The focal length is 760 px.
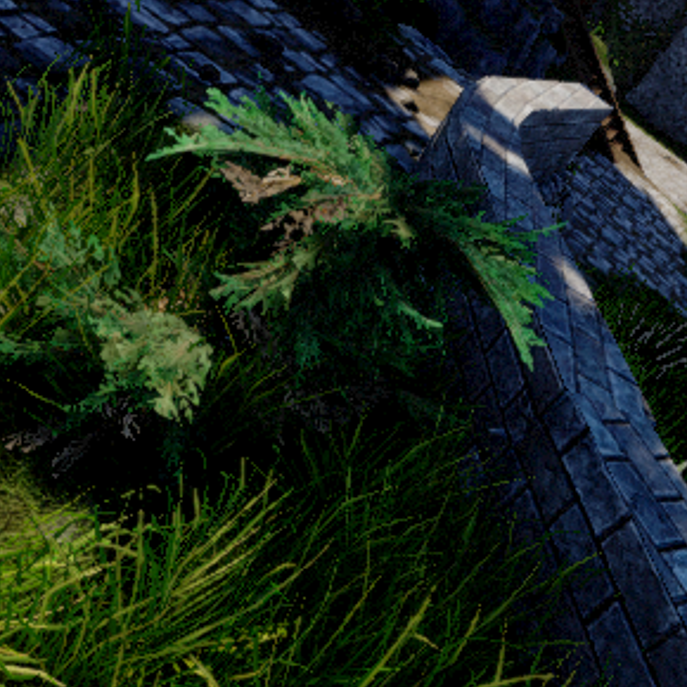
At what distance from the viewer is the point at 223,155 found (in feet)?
8.78

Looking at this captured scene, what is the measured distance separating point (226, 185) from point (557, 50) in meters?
13.2

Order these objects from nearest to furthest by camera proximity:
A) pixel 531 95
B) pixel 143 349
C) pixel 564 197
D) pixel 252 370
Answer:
pixel 143 349, pixel 252 370, pixel 531 95, pixel 564 197

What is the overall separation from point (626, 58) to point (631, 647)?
1732 inches

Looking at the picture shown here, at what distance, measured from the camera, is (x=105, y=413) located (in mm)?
2539

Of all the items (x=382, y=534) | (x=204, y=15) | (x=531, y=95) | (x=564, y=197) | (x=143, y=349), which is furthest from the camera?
(x=564, y=197)

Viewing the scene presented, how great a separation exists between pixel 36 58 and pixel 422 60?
184 inches

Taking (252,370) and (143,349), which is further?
(252,370)

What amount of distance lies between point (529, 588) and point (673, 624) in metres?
0.66

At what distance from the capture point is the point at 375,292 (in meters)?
2.46

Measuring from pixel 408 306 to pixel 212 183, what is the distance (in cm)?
194

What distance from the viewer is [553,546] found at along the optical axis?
2841 millimetres

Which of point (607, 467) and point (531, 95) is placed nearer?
point (607, 467)

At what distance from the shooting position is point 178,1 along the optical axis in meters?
5.46

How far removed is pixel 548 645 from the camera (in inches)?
108

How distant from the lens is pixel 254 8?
6138 millimetres

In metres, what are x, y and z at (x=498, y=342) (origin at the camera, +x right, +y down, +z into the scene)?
(0.73, -0.02, 3.49)

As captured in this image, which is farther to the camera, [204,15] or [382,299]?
[204,15]

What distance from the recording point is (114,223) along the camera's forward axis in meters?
2.75

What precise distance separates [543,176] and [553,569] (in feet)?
18.5

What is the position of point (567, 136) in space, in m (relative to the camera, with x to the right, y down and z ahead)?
(2.21, -2.05, 7.18)

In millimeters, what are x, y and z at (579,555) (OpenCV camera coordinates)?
(851, 750, 2718)

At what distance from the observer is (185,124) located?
164 inches
